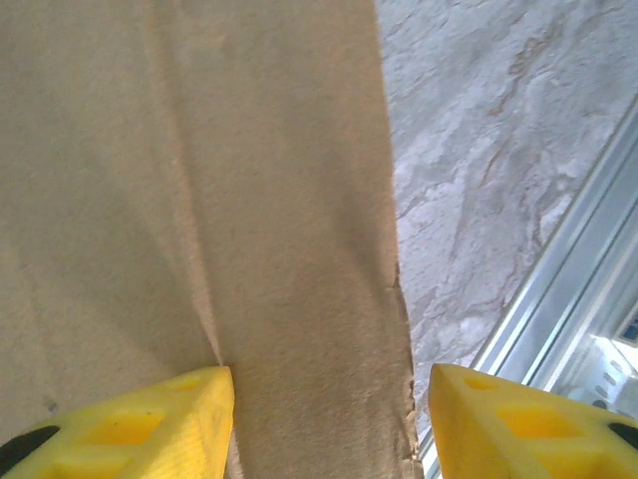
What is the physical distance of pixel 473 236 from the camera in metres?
0.224

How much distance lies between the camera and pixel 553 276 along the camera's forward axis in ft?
0.818

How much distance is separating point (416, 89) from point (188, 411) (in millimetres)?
184

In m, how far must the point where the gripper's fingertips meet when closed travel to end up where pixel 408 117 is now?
0.151

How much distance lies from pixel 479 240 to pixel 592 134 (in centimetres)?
10.7

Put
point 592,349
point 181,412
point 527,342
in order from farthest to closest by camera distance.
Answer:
point 592,349
point 527,342
point 181,412

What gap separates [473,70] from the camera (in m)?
0.210

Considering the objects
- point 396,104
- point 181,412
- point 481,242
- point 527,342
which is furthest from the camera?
point 527,342

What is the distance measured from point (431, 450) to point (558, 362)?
106 millimetres

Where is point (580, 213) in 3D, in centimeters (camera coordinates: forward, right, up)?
(25.0, 16.6, 1.7)

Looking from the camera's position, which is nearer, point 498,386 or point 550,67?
point 498,386

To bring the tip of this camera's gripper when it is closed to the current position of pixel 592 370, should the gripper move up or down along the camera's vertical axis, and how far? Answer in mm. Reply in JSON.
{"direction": "down", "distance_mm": 57}

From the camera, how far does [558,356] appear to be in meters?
0.259

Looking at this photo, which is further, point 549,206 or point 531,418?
point 549,206

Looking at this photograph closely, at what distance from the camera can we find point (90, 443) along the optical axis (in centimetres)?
6.1

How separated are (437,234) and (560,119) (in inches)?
4.31

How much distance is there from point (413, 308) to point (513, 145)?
0.366ft

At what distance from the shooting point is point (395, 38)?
0.193 m

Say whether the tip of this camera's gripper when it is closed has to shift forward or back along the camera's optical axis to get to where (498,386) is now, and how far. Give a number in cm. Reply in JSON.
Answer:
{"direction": "back", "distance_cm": 1.7}

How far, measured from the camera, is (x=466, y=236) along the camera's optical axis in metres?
0.222

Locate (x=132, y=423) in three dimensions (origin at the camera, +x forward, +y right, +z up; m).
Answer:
(0.072, -0.035, -0.034)

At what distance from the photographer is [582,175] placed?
9.73 inches

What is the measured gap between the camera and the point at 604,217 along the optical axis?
25.8cm

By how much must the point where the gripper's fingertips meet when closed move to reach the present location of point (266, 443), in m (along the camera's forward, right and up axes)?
(0.010, -0.017, -0.019)

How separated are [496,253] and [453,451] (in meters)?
0.175

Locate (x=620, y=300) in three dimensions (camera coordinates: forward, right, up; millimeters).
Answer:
(274, 210, -43)

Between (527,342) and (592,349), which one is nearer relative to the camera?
(527,342)
